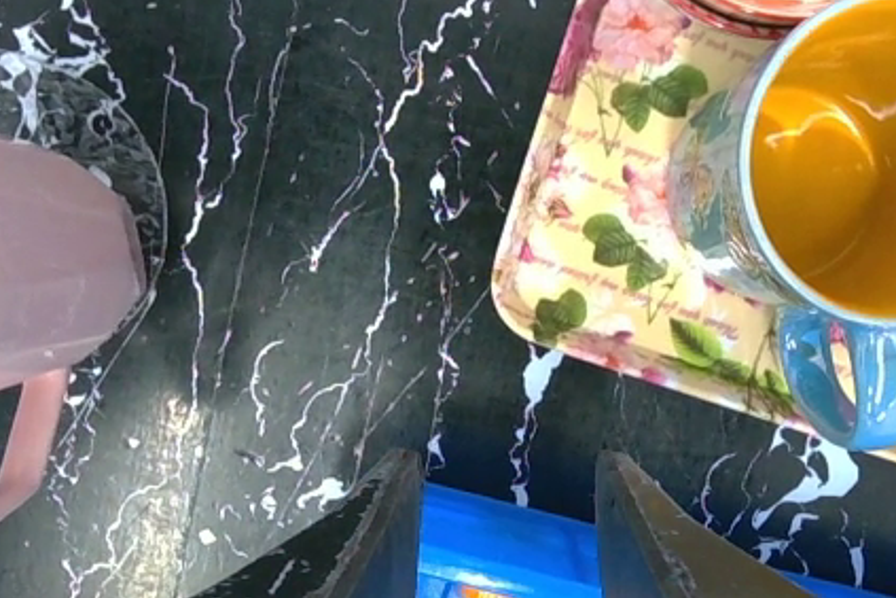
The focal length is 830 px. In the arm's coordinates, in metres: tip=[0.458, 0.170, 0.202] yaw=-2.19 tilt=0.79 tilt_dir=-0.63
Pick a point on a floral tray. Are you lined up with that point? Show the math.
Floral tray: at (594, 280)
Going straight down, the gripper lands at: (513, 382)
Gap right in the picture ≈ 0.033 m
Gap up in the picture ≈ 0.040 m
Picture right, in the arm's axes = (cos(yaw), sin(yaw)) = (cos(-2.19), sin(-2.19)) = (-0.580, -0.814)
Picture up, in the arm's axes = (-sin(yaw), cos(yaw)) = (0.814, -0.580)
Move = gap right · picture right + gap up · picture up = 0.033 · (-0.580, -0.814) + 0.040 · (0.814, -0.580) = (0.013, -0.050) m
Goal = tip + move = (0.458, 0.170) + (0.013, -0.050) = (0.471, 0.120) m
Distance to move = √(0.013² + (-0.050)²) = 0.052 m
Lined up (within 0.02 m)? 0.052 ≥ 0.02, so no
